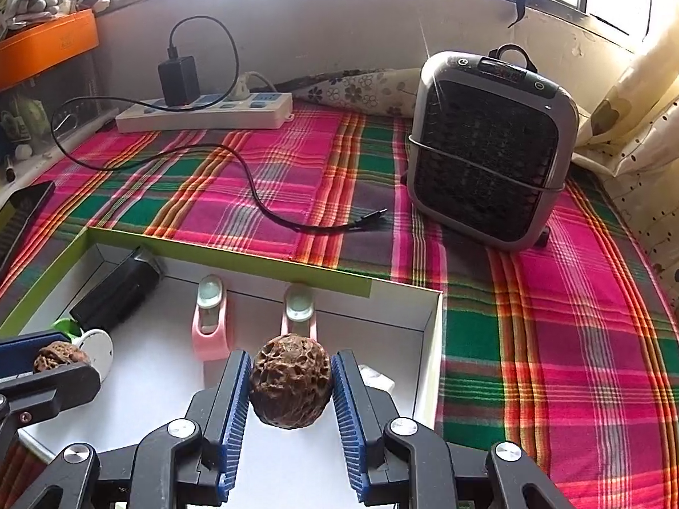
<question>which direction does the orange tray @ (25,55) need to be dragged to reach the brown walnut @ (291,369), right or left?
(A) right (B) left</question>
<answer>A</answer>
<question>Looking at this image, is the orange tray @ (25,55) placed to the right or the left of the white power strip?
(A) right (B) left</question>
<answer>B</answer>
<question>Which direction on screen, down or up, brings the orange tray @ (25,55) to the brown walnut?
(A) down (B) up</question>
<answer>A</answer>
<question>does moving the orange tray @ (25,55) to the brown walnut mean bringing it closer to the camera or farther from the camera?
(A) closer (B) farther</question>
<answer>A</answer>
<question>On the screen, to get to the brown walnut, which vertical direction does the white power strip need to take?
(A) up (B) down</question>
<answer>B</answer>
